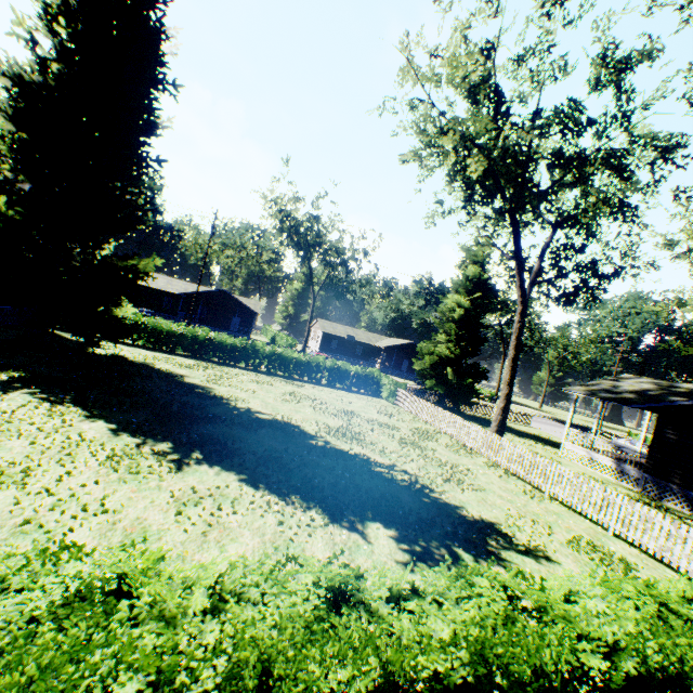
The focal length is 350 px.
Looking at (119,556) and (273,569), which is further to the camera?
(273,569)

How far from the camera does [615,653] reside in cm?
369

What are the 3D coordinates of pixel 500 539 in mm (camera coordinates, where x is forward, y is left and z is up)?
(9070, -4039, -5060)

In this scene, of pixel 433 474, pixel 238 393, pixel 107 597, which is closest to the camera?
pixel 107 597

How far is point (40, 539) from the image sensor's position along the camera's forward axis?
5211 millimetres

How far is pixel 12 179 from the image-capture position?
15.1 meters

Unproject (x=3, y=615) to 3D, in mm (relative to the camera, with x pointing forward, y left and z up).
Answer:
(2346, 2320, -1822)

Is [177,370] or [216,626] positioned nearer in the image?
[216,626]

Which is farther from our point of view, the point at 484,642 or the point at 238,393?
the point at 238,393

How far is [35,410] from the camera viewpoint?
9.61m

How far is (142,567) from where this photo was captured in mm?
2951

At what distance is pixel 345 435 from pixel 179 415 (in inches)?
259

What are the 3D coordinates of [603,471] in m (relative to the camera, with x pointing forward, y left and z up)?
(20.88, -15.49, -7.53)

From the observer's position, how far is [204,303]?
53.2m

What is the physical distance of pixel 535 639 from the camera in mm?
3428

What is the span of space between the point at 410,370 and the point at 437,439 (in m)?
49.9

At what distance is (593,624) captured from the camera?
377 centimetres

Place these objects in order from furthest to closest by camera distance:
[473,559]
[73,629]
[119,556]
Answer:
[473,559] > [119,556] > [73,629]

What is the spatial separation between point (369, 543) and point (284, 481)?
2.90 metres

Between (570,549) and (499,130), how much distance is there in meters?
17.0

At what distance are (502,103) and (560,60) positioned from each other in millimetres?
2491

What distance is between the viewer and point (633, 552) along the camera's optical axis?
10.5 metres

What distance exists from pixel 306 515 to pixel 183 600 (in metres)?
5.36
